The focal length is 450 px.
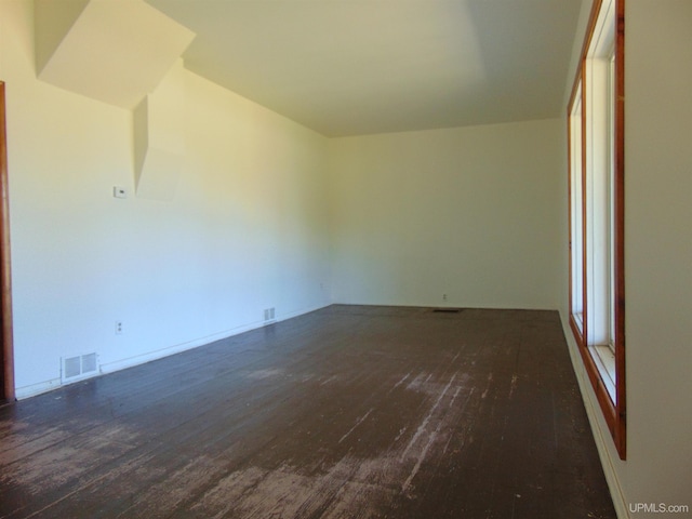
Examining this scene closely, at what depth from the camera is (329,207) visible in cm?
781

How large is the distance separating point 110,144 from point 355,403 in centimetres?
293

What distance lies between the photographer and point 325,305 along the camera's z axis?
7582mm

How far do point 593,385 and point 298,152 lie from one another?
5374mm

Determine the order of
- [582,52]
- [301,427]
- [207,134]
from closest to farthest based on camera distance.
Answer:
[301,427]
[582,52]
[207,134]

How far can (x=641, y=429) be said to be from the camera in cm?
142

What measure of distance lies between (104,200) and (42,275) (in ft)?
2.56

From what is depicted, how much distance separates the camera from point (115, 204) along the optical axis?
3.84m

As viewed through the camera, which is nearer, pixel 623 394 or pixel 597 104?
pixel 623 394

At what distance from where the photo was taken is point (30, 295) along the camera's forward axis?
10.6 feet

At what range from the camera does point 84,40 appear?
3.20 metres

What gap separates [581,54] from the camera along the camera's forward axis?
10.1 ft

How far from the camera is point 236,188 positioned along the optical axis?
5.32m

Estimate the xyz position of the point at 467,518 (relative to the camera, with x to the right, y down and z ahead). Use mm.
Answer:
(440, 937, 1631)

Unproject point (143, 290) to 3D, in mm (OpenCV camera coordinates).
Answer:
(-1844, 280, 4102)

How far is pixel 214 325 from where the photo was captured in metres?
4.98

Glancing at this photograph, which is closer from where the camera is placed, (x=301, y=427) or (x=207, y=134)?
(x=301, y=427)

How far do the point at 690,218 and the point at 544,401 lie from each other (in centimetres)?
212

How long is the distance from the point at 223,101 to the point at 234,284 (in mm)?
2100

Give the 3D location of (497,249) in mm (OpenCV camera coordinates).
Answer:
(2335, -158, 6930)

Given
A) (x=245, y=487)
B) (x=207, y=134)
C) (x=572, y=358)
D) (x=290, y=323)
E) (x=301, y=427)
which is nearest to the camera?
(x=245, y=487)

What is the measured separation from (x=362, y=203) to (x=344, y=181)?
0.53 metres

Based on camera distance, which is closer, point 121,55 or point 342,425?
point 342,425
